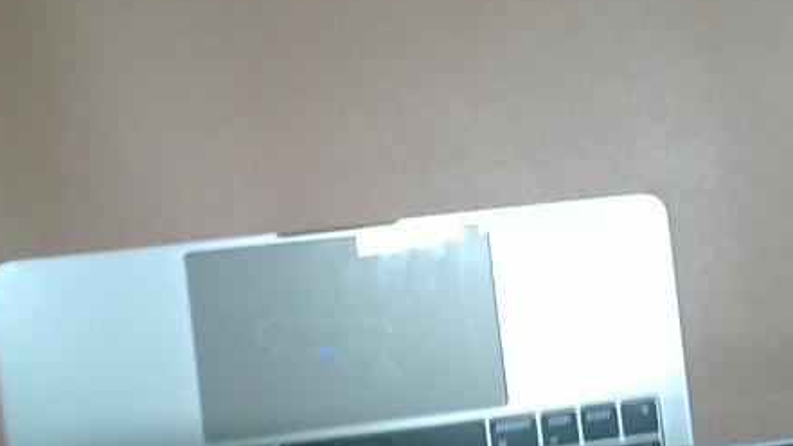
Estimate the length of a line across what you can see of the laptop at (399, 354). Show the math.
True size ≈ 30.4 cm
Edge pixels: (0, 399), (679, 324)
Apparent size = √((679 - 0)² + (399 - 324)²) = 683 px
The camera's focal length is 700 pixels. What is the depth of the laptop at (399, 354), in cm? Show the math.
Distance = focal length · true size / apparent size = 700 · 30.4 / 683 = 31.2 cm
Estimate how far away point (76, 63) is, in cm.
31.1
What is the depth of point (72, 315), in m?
0.301
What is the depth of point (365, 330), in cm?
31.1
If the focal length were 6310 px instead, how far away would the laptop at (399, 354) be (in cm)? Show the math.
Distance = focal length · true size / apparent size = 6310 · 30.4 / 683 = 280.9 cm
